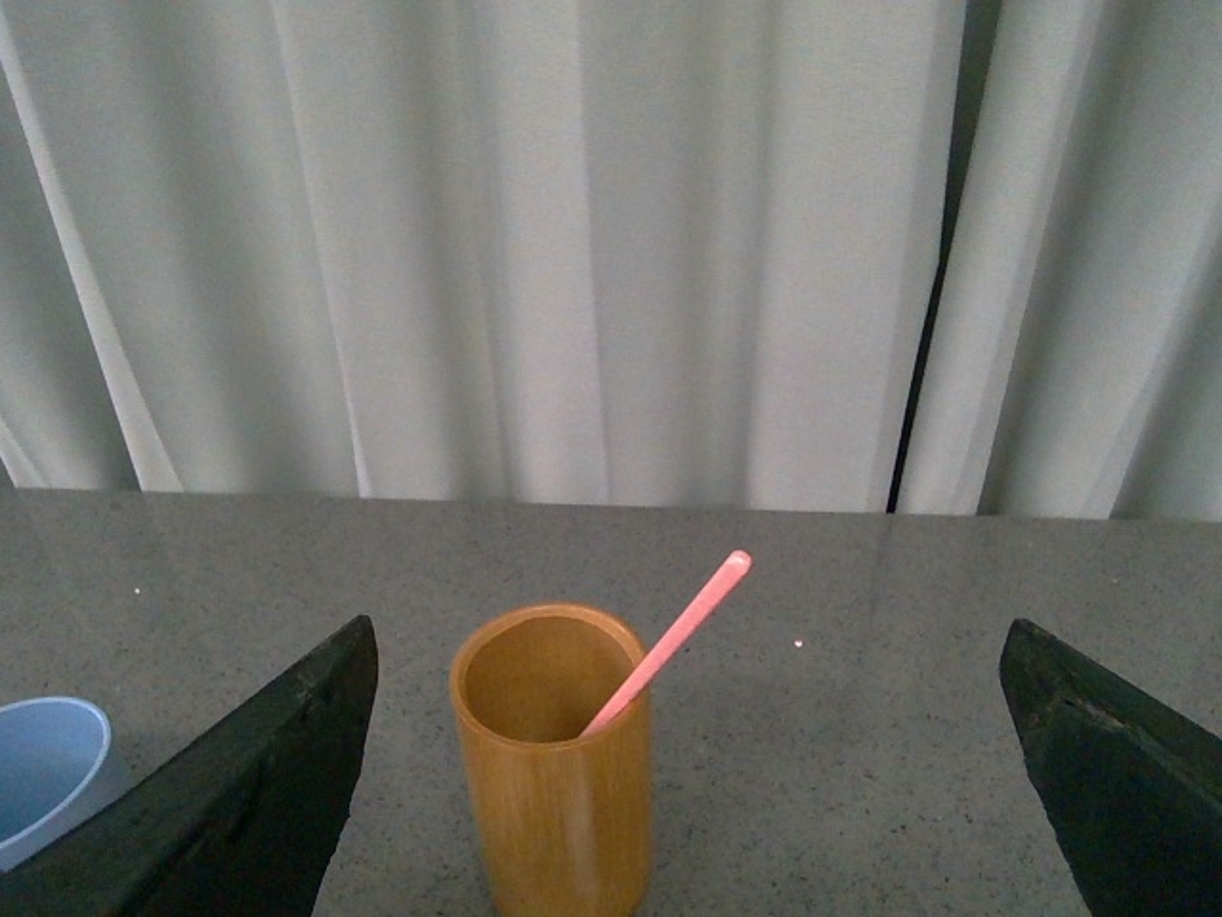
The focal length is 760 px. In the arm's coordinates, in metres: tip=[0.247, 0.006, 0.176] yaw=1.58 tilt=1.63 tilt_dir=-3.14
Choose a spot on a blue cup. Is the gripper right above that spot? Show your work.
Blue cup: pixel (62, 768)
Spot straight below the gripper: below the picture
Offset right in the picture ≈ -0.260 m
Offset up in the picture ≈ 0.162 m
Picture right, in the arm's axes = (cos(yaw), sin(yaw)) = (cos(1.58), sin(1.58)) = (-0.009, 1.000)
Picture up, in the arm's axes = (-sin(yaw), cos(yaw)) = (-1.000, -0.009)
Move = offset right · picture right + offset up · picture up = -0.260 · (-0.009, 1.000) + 0.162 · (-1.000, -0.009) = (-0.160, -0.261) m
Target = tip + move = (0.247, 0.006) + (-0.160, -0.261) = (0.087, -0.255) m
Length of the move = √((-0.160)² + (-0.261)²) = 0.306 m
Lined up (within 0.02 m)? 0.306 ≥ 0.02, so no
